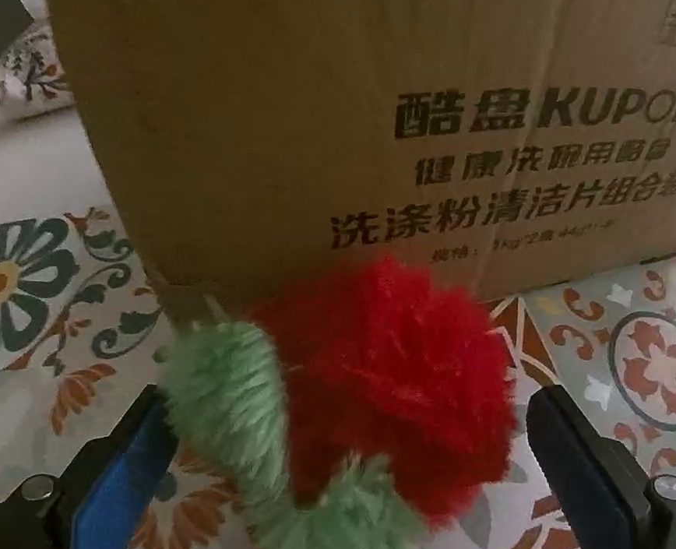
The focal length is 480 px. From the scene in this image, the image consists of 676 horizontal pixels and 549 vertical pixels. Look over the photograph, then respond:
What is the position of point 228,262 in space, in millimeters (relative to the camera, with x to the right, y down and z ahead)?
(-29, -3, 126)

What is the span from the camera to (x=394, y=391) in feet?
0.297

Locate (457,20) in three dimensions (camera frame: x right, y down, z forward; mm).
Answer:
(24, -51, 84)

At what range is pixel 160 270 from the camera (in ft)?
0.406

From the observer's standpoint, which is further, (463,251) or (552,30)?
(463,251)

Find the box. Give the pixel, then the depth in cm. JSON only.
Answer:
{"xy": [406, 58], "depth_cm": 9.0}

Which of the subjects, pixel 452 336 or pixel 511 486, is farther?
pixel 511 486

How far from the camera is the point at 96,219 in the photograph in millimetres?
215

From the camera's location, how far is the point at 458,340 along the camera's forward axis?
0.103 m

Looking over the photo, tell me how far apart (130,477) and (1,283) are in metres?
0.164

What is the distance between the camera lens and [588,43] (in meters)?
0.092

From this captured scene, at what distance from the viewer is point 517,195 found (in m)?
0.130

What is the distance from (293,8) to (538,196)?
9.1 cm

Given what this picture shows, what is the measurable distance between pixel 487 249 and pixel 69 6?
132mm

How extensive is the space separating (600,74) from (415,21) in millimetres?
53

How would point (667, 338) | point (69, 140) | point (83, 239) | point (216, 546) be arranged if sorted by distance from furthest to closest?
point (69, 140) → point (83, 239) → point (667, 338) → point (216, 546)

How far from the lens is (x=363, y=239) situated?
130 mm

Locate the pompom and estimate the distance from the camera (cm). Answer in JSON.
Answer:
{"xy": [383, 393], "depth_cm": 9.0}

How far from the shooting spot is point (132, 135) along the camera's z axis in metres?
0.091
